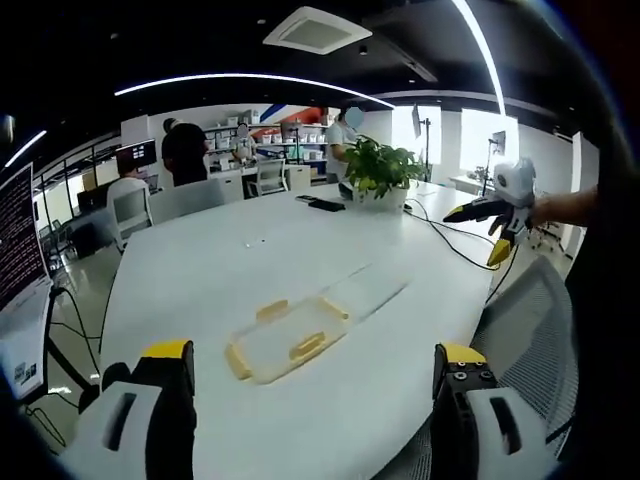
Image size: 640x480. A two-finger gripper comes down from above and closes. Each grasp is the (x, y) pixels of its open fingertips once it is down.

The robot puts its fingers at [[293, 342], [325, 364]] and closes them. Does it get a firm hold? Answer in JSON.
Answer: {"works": true}

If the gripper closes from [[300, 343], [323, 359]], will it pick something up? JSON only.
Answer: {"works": true}

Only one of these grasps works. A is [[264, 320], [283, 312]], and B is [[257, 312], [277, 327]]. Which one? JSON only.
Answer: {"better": "B", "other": "too_narrow"}

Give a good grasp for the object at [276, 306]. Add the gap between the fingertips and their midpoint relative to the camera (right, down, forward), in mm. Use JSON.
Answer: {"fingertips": [[254, 327], [291, 306]], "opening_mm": 80, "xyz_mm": [-74, 118, 343]}

